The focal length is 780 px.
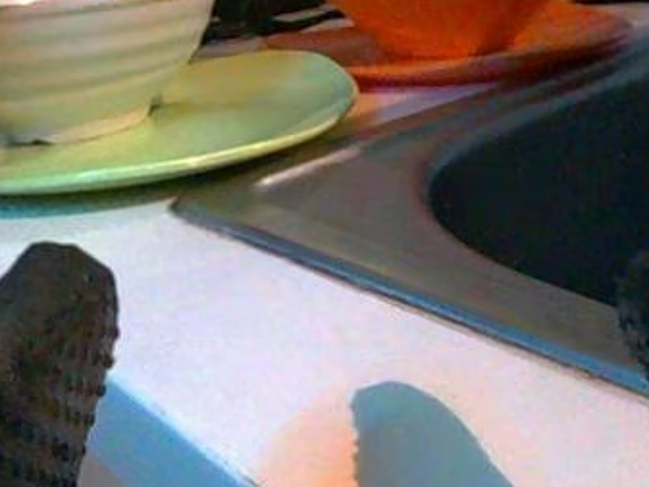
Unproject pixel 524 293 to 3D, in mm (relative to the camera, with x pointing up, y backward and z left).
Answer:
(-12, -191, -49)

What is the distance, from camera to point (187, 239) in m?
0.246

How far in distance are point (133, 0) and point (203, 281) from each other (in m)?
0.131

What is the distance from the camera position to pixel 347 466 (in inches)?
5.64

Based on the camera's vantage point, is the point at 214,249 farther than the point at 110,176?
No

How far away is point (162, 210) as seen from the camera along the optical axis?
0.881ft

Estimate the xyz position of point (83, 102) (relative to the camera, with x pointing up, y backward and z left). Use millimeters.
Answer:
(58, -316, 98)

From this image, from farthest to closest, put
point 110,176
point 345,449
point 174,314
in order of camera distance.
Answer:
point 110,176, point 174,314, point 345,449

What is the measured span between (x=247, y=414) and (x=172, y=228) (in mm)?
107

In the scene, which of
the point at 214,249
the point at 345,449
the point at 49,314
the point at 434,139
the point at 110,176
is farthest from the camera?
the point at 434,139

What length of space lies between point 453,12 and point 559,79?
0.238 ft

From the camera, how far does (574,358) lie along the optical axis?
0.528 ft

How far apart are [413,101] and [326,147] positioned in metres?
0.089

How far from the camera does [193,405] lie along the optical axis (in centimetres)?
16.7

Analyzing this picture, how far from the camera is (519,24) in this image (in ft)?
1.447

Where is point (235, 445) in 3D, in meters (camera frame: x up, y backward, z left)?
(-0.040, -0.154, 0.017)

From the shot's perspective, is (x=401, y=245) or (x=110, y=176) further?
(x=110, y=176)

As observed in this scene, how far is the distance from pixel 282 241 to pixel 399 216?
3.9 cm

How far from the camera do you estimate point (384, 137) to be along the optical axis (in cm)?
31.8

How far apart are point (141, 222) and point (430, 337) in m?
0.125

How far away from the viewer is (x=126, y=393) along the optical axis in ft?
0.587

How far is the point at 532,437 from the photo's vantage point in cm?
14.2

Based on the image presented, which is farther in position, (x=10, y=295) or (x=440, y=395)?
(x=440, y=395)
